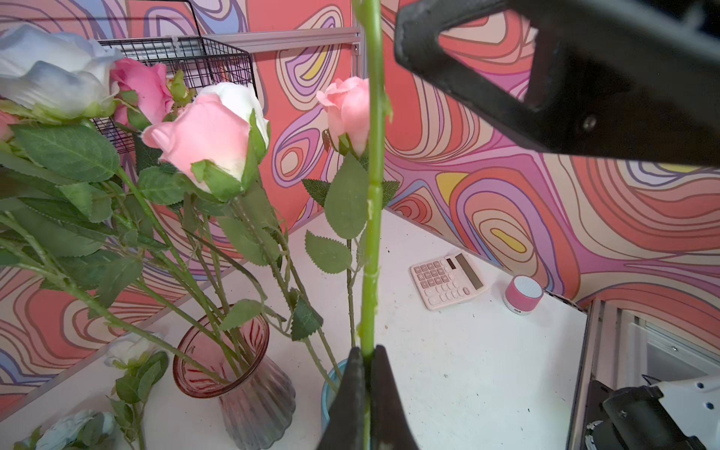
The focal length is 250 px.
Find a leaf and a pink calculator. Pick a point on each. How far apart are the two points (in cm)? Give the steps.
Leaf: pixel (71, 149), depth ≈ 19.2 cm
Pink calculator: pixel (448, 282), depth ≈ 58.9 cm
Difference across the image ≈ 46.5 cm
Depth difference = 58.9 − 19.2 = 39.7 cm
Total distance = √(difference across the image² + depth difference²) = √(46.5² + 39.7²) = 61.1 cm
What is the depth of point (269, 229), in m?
0.194
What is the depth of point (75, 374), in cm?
46.1
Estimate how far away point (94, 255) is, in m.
0.228
